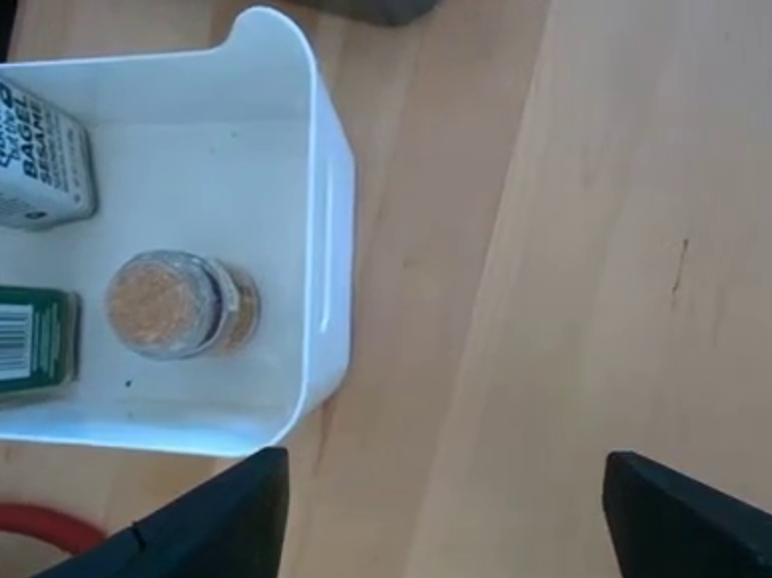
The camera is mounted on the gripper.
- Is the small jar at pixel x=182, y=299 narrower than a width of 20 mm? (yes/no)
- no
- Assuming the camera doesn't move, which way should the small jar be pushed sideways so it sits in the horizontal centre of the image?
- right
